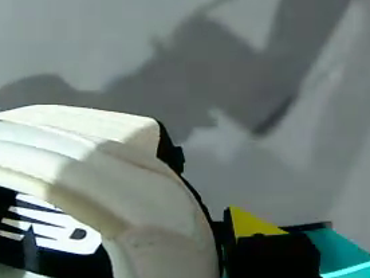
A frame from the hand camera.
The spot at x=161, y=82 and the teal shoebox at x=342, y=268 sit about 34.5cm from each other.
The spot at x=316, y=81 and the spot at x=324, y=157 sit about 12.5cm from each other.
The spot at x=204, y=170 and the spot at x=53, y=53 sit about 28.0cm from each other.
